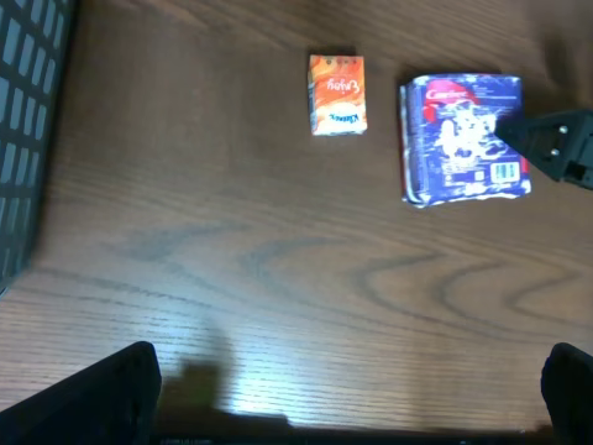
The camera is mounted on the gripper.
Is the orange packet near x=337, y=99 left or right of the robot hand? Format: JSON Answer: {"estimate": "left"}
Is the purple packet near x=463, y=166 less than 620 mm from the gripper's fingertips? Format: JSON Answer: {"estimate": true}
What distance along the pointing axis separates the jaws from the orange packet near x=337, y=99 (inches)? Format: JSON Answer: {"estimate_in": 13.1}
